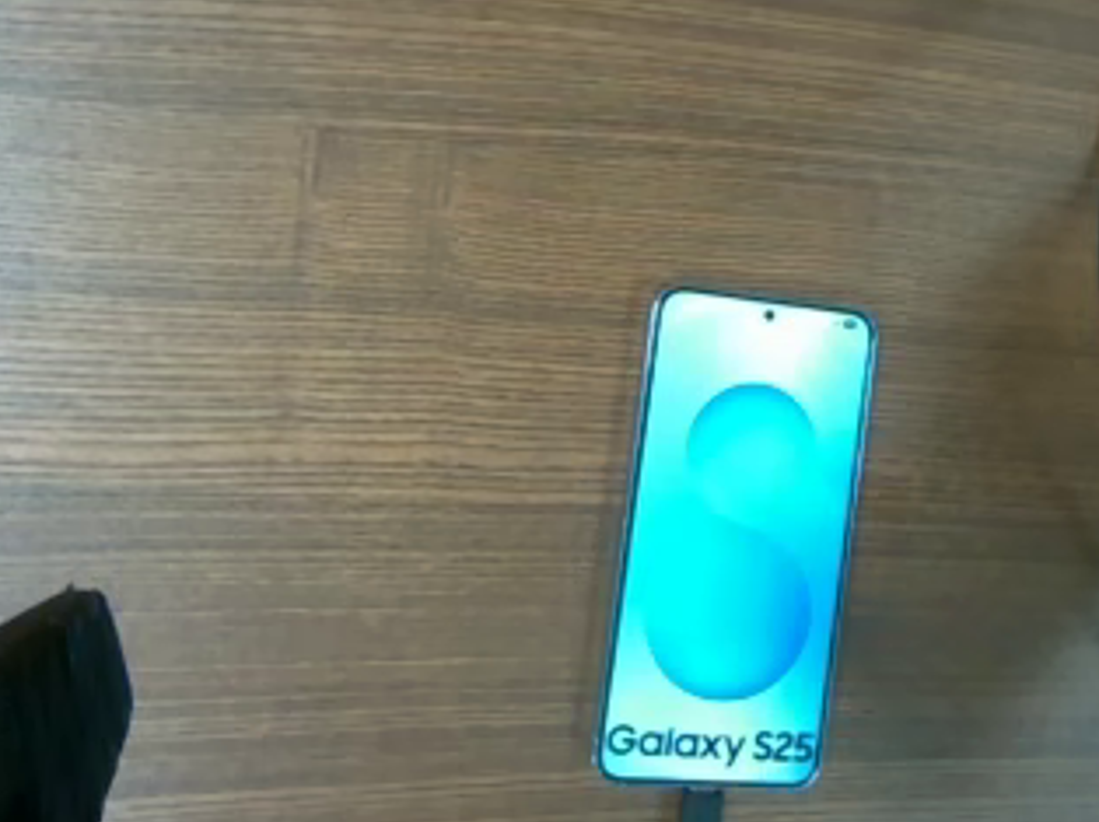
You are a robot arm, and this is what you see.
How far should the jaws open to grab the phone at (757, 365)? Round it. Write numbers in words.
seven centimetres
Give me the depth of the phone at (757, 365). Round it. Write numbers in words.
thirty-four centimetres
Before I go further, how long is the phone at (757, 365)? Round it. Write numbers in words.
fourteen centimetres
